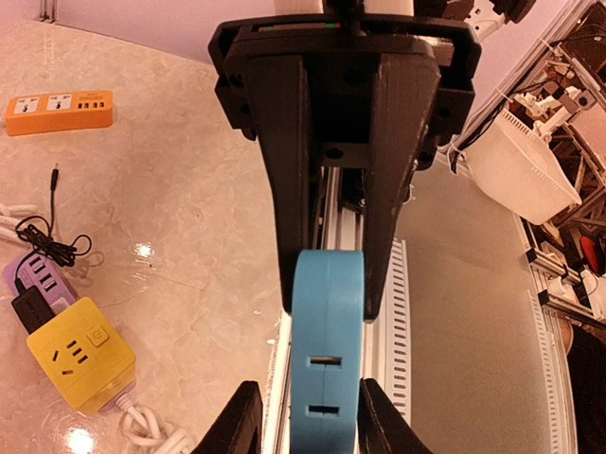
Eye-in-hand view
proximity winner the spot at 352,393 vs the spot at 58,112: The spot at 352,393.
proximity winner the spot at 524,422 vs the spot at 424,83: The spot at 424,83.
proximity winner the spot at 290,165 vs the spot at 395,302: The spot at 290,165.
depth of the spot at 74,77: 0.42 m.
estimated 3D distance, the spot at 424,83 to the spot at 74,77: 0.56 m.
